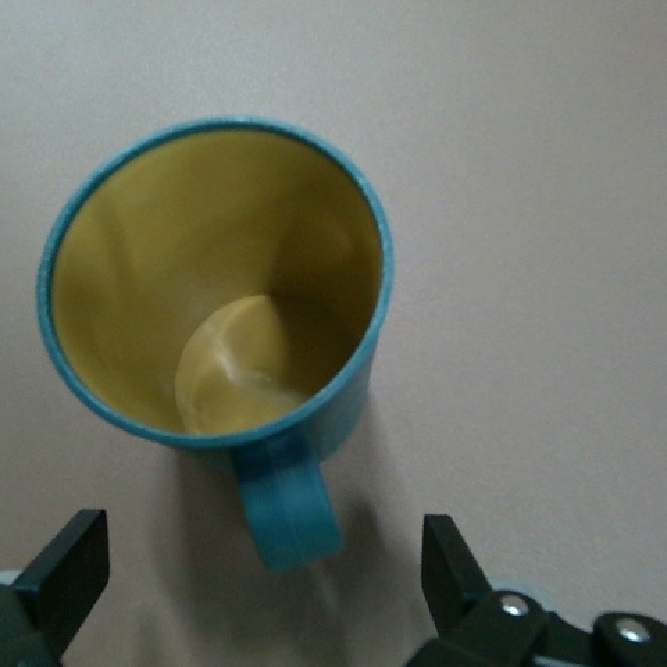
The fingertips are 28 mm off the work surface.
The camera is 202 mm above the work surface.
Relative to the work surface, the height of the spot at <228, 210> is 66 mm.
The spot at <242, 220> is 59 mm above the work surface.
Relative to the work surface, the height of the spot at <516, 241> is 0 mm.
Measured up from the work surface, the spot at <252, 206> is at 66 mm.
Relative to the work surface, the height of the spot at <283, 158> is 89 mm.
